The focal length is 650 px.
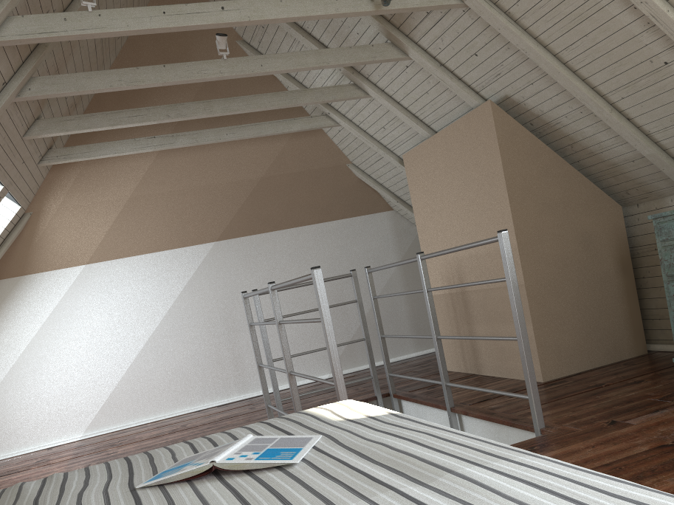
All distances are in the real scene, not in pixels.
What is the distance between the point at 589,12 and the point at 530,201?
103 centimetres

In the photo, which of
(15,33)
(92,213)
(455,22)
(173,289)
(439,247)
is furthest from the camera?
(173,289)

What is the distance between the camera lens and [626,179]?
3647mm

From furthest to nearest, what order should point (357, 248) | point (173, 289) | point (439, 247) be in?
point (357, 248) > point (173, 289) > point (439, 247)

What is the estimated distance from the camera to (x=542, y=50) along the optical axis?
3132 millimetres

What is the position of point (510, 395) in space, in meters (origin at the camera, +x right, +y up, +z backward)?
(0.75, -0.62, -2.78)

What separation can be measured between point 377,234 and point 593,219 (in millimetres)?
2274

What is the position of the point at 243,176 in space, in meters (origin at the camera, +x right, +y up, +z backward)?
(-0.72, 0.58, -5.08)

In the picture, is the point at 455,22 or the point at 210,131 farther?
the point at 210,131

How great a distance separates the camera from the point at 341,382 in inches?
93.2

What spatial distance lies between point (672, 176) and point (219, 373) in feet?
11.3

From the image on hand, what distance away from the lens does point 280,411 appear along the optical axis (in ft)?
11.5

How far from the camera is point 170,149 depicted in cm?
476

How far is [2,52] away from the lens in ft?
8.97

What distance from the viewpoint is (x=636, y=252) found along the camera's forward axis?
384 cm

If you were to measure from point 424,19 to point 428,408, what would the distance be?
6.81ft

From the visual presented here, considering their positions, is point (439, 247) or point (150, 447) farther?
point (439, 247)

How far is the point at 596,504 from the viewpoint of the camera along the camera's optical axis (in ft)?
2.15

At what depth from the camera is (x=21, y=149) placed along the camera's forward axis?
3693 mm

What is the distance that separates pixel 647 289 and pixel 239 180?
295 centimetres

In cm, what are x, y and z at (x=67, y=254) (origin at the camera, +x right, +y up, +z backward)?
(-201, -1, -484)

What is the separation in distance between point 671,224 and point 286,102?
226cm

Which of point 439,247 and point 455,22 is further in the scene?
point 439,247
